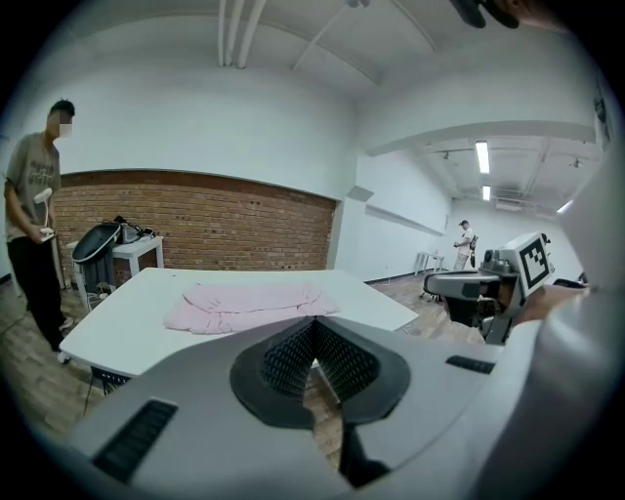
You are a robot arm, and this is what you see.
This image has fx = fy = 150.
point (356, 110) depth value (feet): 5.8
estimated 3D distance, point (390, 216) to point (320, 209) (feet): 5.5
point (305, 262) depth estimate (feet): 6.7
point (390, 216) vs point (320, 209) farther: point (390, 216)
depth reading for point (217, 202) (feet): 4.5
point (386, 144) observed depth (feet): 4.8
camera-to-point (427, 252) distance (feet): 13.3
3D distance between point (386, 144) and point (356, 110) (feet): 3.2
